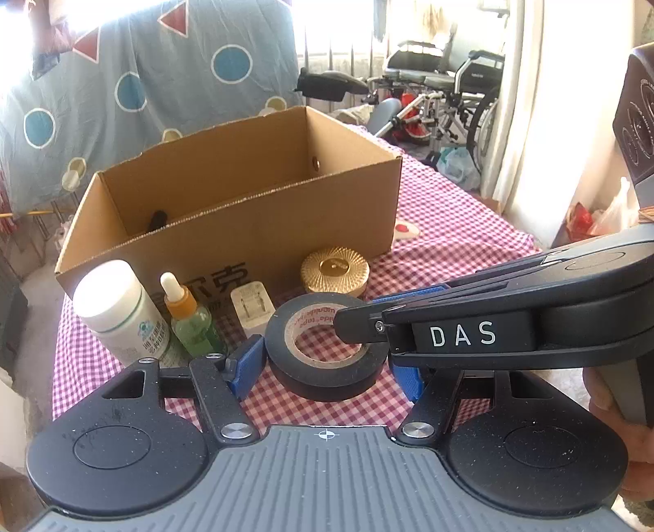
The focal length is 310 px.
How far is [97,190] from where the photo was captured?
283 mm

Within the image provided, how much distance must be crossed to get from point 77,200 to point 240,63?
1.151m

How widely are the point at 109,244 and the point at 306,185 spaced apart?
24.9 centimetres

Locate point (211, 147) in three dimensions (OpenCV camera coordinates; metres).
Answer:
(-0.153, -0.160, 0.357)

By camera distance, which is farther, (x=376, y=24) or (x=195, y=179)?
(x=376, y=24)

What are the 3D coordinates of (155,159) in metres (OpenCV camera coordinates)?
(-0.222, -0.142, 0.329)

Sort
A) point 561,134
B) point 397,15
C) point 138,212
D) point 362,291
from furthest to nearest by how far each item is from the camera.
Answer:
1. point 397,15
2. point 561,134
3. point 138,212
4. point 362,291

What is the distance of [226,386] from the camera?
3.19 inches

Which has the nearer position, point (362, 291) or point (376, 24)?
point (362, 291)

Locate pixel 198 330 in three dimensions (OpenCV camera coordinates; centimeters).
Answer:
(-9.3, 4.2, 20.1)

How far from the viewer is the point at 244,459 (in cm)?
5.0

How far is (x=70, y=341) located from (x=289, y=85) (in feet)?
5.257

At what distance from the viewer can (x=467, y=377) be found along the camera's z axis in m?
0.088

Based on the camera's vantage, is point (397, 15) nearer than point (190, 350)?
No

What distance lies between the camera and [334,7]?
124.8 centimetres

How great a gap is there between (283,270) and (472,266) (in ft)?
0.661

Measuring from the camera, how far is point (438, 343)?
7.9 centimetres

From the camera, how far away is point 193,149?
34.7cm

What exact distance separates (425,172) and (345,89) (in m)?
0.902

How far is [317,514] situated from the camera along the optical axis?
0.038m

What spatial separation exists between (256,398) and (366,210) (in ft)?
0.598

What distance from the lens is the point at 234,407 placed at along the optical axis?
71 mm

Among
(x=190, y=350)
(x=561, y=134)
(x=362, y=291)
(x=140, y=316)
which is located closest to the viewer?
(x=140, y=316)
